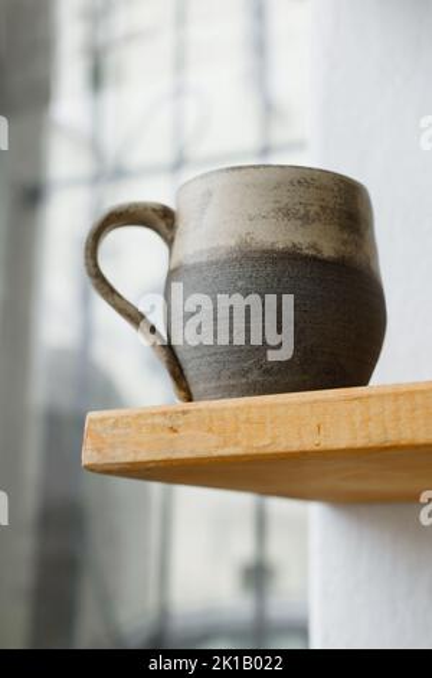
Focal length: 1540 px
Question: Depth reading at the mug rim in centimetres? Round it.
Answer: 63

Question: So how far away from us is the spot at (353, 413) in this picture in centimetres? Round it.
Answer: 56

Question: How long would a straight line from the grey glazed mug at (264, 261) to the mug rim at (270, 166) be in centimetres? Round it.
Answer: 4

Question: I want to know how far the mug handle is from the camera. Measure in centimetres. Round it.
Answer: 65

Question: If I'm looking through this camera, how far away is the dark lower half of mug at (316, 326) in centimetres? Round it.
Answer: 61

Question: For this image, determine the depth of the grey glazed mug at (264, 261). Measure in centimetres. Round it.
Answer: 62

